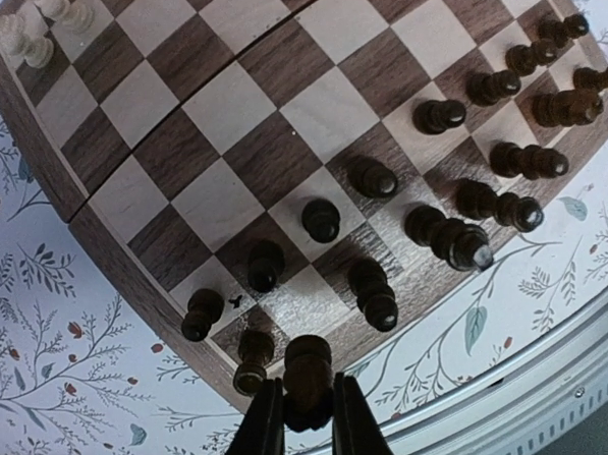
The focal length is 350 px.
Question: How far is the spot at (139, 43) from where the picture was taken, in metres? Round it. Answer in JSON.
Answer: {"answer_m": 0.13}

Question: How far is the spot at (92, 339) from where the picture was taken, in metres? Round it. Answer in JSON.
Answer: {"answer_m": 0.19}

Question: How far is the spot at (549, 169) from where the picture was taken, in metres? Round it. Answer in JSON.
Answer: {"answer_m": 0.10}

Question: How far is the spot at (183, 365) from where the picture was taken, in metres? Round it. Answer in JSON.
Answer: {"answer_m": 0.19}

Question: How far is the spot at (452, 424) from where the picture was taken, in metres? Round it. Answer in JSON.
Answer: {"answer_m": 0.20}

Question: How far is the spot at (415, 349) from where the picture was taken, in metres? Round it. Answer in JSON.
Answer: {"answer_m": 0.19}

